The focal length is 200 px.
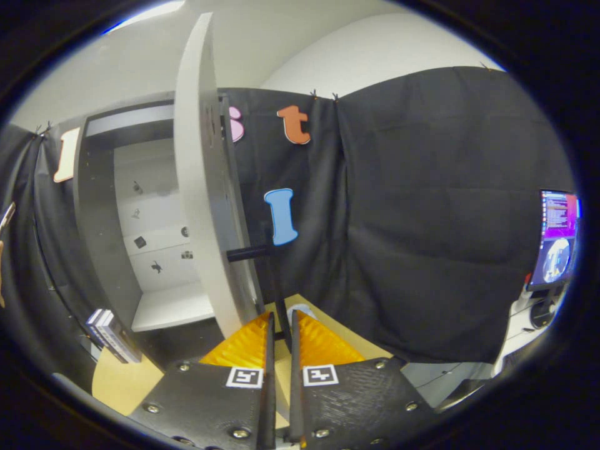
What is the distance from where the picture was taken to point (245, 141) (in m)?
0.813

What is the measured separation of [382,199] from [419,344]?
3.184 feet

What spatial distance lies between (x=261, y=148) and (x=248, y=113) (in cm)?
21.0

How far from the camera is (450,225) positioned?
672 mm

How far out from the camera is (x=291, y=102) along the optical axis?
87.4 cm

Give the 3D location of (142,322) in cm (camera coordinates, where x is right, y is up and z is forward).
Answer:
(-37.6, -26.7, 33.0)

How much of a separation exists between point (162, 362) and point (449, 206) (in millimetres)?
1175

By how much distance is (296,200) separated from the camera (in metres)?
1.031

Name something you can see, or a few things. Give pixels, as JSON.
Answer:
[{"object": "small striped box", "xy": [112, 335]}, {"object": "tan table", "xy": [120, 382]}, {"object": "lit monitor", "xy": [557, 240]}, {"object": "grey cabinet", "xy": [98, 249]}, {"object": "black handle", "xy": [250, 254]}]

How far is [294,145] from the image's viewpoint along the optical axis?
940 mm

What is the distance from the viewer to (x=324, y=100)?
971mm

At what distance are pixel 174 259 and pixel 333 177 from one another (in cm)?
89.6

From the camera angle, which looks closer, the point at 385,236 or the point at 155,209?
the point at 155,209

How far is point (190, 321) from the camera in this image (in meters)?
0.378

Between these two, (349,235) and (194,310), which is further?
(349,235)

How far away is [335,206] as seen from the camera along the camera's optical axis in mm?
1151

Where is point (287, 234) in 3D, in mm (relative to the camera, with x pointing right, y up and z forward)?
(-65, -56, 1041)

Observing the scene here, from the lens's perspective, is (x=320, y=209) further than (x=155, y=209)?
Yes
